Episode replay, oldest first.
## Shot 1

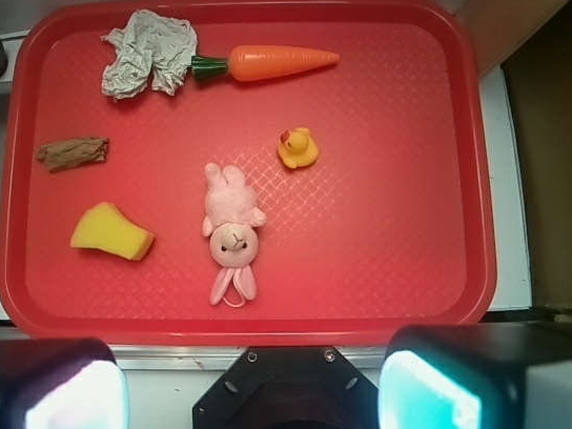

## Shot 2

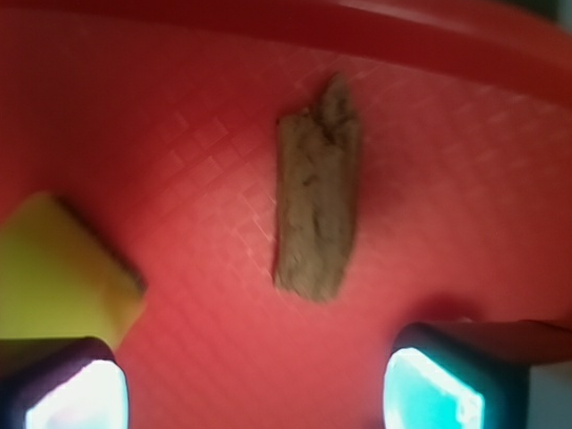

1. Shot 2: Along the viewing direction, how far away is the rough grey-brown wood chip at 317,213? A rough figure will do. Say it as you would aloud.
nine centimetres
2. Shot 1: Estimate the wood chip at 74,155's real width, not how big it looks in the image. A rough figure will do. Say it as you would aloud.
two centimetres
